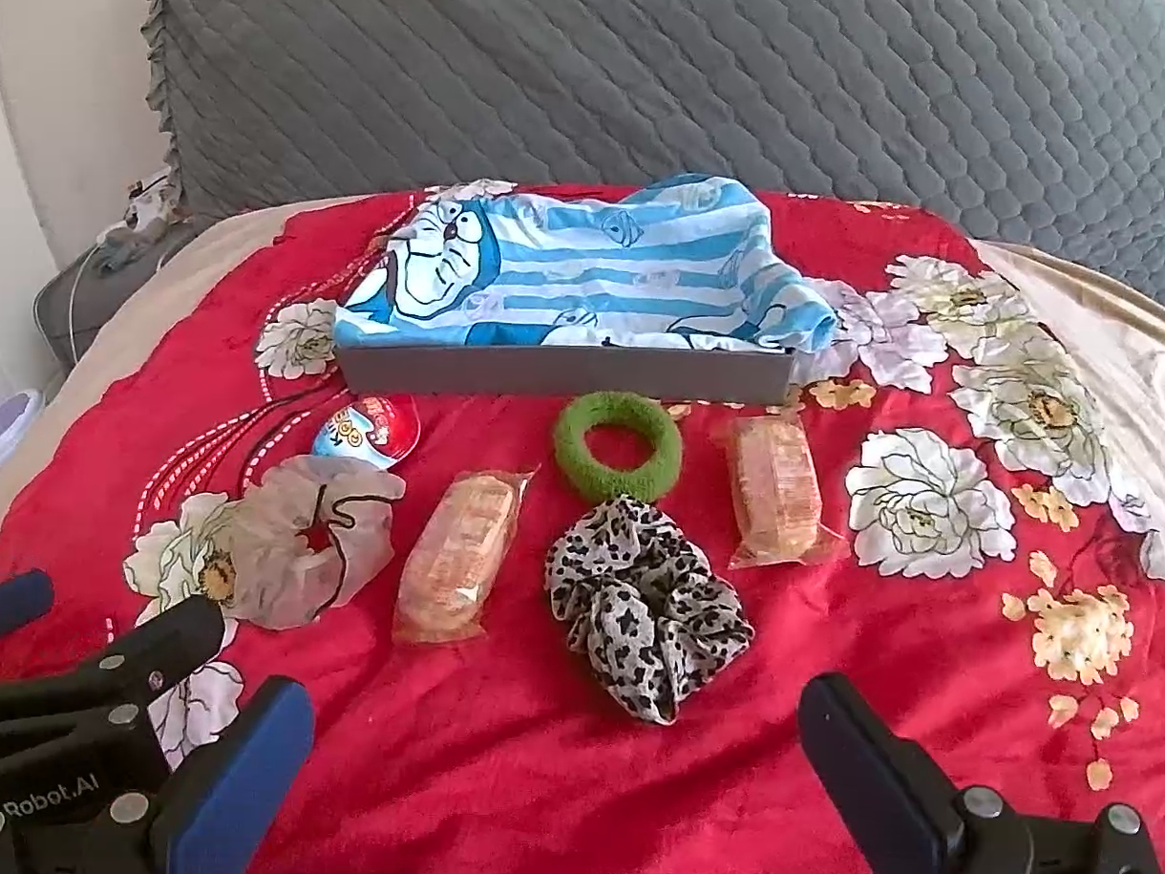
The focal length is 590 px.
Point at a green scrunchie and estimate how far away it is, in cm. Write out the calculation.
Location: (631, 413)
Opposite edges: (555, 450), (682, 445)
Size in pixels = √((682 − 555)² + (450 − 445)²) = 127 px
True size ≈ 6.7 cm
Distance = focal length × true size / size in pixels = 590 × 6.7 / 127 = 31.1 cm
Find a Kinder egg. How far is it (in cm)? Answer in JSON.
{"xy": [376, 430], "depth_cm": 32.2}
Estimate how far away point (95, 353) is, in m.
0.49
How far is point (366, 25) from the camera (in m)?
0.53
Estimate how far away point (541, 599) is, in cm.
26.4
